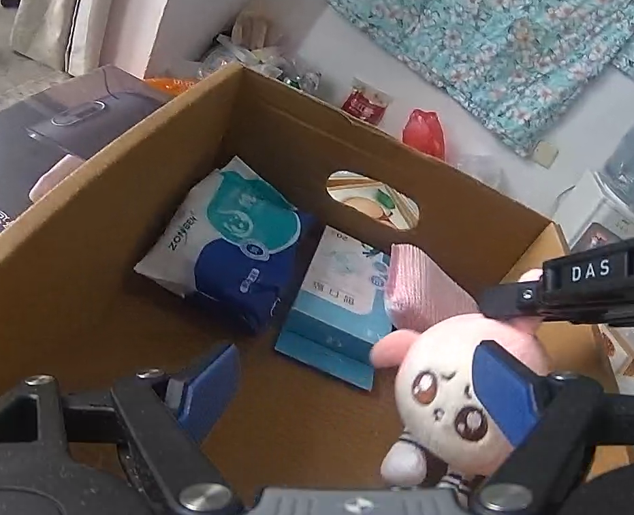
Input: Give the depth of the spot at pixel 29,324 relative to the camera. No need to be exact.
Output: 20 centimeters from the camera.
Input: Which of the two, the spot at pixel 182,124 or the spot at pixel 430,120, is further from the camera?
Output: The spot at pixel 430,120 sits farther back.
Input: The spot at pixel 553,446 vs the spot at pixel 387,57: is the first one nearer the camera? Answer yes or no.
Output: yes
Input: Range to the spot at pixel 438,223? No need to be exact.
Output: 40 centimeters.
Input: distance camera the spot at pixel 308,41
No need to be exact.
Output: About 184 centimeters.
